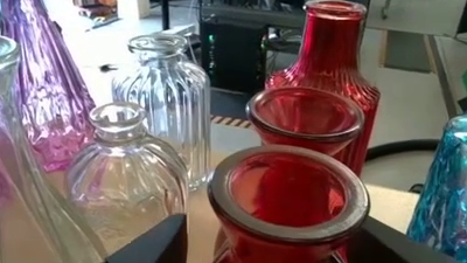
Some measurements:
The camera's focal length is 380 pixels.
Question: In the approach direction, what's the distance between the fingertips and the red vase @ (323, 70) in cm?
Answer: 9.2 cm

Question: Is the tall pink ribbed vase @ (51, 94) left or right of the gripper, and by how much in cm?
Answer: 13.9 cm left

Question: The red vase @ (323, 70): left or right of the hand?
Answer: Right

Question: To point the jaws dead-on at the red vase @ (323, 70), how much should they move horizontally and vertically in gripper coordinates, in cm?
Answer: 3.4 cm right, then 3.4 cm up

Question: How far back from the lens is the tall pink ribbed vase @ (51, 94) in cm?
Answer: 26.7 cm

